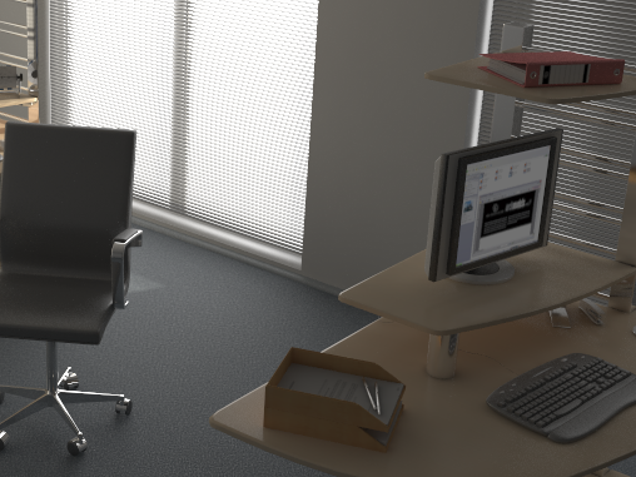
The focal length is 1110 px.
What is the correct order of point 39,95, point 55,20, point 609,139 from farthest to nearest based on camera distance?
point 55,20 → point 39,95 → point 609,139

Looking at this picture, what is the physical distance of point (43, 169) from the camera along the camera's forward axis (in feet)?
13.1

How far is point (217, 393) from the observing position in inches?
172

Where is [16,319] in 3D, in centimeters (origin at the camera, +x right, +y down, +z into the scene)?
(-100, 27, 364)

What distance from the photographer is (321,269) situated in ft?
17.7

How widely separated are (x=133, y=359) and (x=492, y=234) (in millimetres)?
1896

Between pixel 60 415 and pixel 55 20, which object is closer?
pixel 60 415

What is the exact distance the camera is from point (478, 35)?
4.60 metres

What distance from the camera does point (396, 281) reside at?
328 cm

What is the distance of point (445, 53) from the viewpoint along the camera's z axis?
4.68 m

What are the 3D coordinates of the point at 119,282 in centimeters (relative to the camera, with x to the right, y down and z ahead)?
(-67, 15, 374)

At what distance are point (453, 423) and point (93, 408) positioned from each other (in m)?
1.81

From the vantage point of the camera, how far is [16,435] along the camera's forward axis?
3.99 meters

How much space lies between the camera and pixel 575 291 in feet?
10.8

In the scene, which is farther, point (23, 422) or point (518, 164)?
point (23, 422)

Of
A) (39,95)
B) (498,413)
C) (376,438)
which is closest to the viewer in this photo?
(376,438)

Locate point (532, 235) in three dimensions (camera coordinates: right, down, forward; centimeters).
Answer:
(65, -1, 342)

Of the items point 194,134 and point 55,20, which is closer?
point 194,134

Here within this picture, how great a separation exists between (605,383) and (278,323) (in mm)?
2158

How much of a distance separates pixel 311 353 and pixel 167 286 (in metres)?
2.49

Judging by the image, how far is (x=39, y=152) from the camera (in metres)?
4.00

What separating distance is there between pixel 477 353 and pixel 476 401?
0.28 meters

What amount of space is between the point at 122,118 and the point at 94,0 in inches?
25.8
